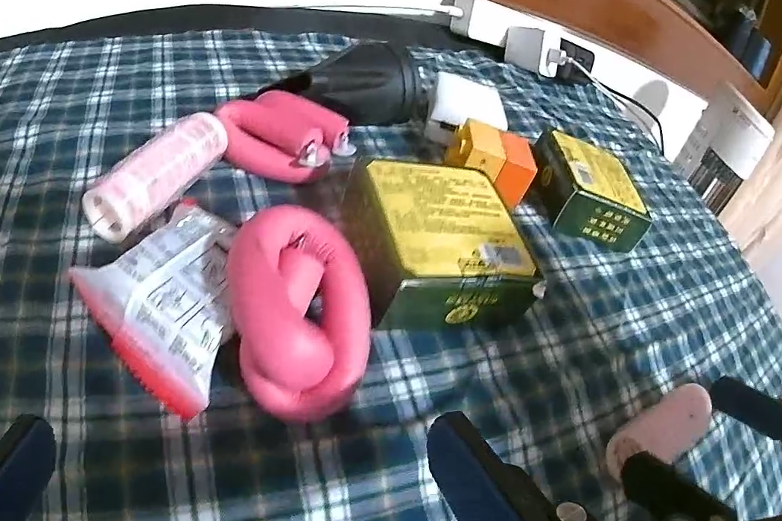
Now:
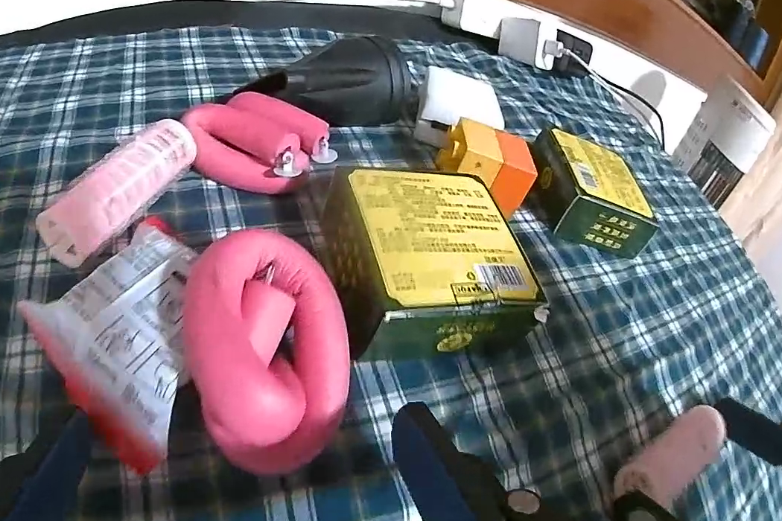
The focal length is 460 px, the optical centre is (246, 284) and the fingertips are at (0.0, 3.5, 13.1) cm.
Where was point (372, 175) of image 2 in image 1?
[387, 166]
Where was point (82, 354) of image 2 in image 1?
[132, 312]
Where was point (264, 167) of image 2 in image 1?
[289, 157]
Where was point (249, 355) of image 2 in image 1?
[288, 309]
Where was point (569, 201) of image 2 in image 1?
[567, 196]
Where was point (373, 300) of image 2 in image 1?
[390, 271]
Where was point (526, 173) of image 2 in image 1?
[527, 170]
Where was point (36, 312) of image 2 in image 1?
[85, 277]
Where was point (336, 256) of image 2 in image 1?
[354, 236]
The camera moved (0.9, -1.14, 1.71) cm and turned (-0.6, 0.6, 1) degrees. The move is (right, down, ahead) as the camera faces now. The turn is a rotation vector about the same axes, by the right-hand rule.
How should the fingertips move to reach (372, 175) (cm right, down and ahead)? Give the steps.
Same point in image 1: (387, 166)
Lens distortion: too large to triangulate
Estimated depth: about 16.0 cm
Right of the camera: about 4.6 cm
Down from the camera: about -4.0 cm
Offset = (right, down, depth) - fingertips = (4.6, -4.0, 16.0) - (0.0, 3.5, 13.1) = (4.6, -7.5, 2.9) cm
Is that point where the fingertips would close? no
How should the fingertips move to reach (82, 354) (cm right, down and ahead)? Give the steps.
Same point in image 1: (132, 312)
Lens distortion: too large to triangulate
Estimated depth: about 11.6 cm
Right of the camera: about -4.4 cm
Down from the camera: about 1.9 cm
Offset = (right, down, depth) - fingertips = (-4.4, 1.9, 11.6) - (0.0, 3.5, 13.1) = (-4.4, -1.6, -1.5) cm
Is that point where the fingertips would close? no
